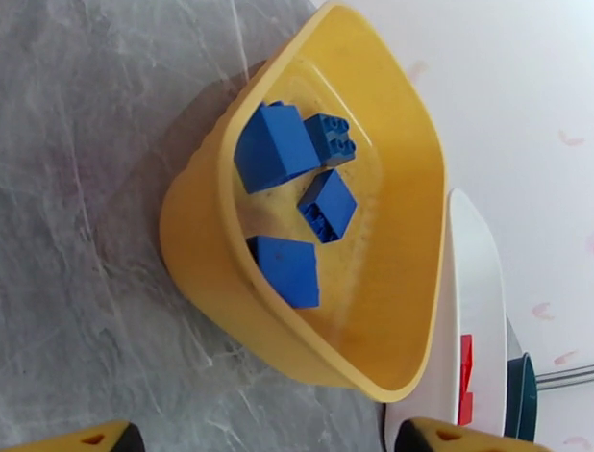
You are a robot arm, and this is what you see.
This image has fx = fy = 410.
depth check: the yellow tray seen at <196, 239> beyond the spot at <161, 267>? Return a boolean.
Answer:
False
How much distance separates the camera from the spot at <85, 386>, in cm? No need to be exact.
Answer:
13 centimeters.
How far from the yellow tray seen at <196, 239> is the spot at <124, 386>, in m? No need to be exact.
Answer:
0.07 meters.
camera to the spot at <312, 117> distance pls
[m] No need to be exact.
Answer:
0.27 meters.
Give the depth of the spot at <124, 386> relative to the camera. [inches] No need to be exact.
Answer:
6 inches.
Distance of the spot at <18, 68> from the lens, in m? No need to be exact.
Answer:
0.14 meters.
